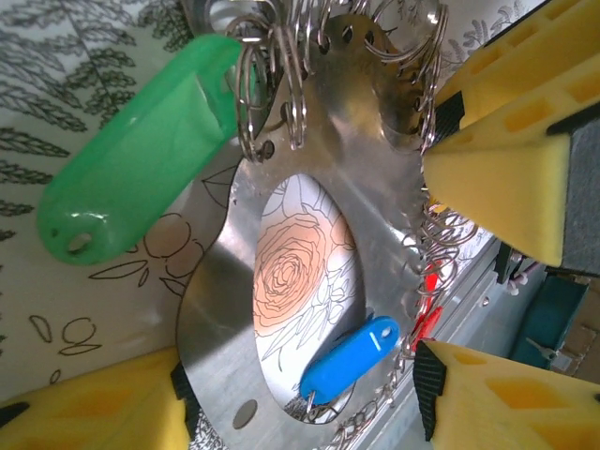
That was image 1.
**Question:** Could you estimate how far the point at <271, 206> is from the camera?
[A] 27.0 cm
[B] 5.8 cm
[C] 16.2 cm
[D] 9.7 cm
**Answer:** [D] 9.7 cm

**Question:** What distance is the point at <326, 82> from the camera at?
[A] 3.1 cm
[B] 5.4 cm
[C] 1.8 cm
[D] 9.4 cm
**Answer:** [D] 9.4 cm

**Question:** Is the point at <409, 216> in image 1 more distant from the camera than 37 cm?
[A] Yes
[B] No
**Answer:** [B] No

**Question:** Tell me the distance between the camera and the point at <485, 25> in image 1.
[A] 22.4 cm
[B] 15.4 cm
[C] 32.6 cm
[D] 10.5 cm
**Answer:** [B] 15.4 cm

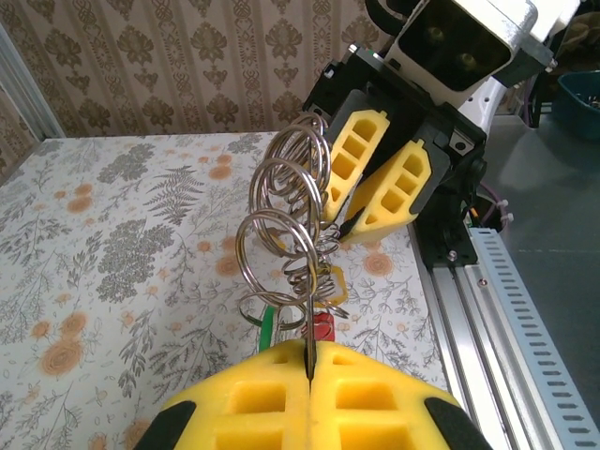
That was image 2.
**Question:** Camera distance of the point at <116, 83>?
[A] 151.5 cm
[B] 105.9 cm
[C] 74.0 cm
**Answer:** [C] 74.0 cm

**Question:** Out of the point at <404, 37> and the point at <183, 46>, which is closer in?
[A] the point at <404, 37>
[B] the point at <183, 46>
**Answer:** [A] the point at <404, 37>

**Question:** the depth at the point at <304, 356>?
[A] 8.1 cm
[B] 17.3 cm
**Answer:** [A] 8.1 cm

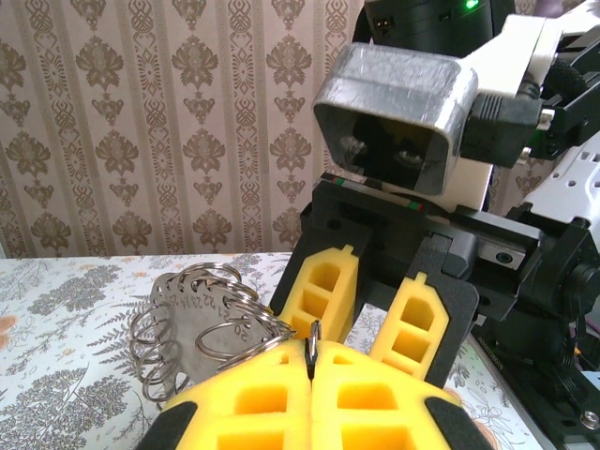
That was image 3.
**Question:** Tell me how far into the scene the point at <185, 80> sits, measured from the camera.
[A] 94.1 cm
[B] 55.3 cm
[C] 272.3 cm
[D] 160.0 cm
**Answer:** [B] 55.3 cm

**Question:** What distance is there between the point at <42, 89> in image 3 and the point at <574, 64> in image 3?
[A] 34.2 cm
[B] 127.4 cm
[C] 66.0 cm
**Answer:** [C] 66.0 cm

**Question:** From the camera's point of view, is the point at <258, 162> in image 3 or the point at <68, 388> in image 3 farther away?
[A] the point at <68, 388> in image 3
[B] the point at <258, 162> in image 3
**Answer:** [B] the point at <258, 162> in image 3

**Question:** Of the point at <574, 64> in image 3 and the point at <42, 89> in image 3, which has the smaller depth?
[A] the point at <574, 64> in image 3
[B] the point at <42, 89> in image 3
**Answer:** [A] the point at <574, 64> in image 3

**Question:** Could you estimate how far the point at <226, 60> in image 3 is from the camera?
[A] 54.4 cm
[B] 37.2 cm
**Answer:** [A] 54.4 cm

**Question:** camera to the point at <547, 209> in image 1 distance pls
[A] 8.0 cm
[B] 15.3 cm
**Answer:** [A] 8.0 cm

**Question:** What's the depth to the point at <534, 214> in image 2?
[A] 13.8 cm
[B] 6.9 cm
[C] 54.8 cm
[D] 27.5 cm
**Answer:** [C] 54.8 cm

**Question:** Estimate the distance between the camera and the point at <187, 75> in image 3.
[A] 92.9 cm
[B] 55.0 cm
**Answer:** [B] 55.0 cm

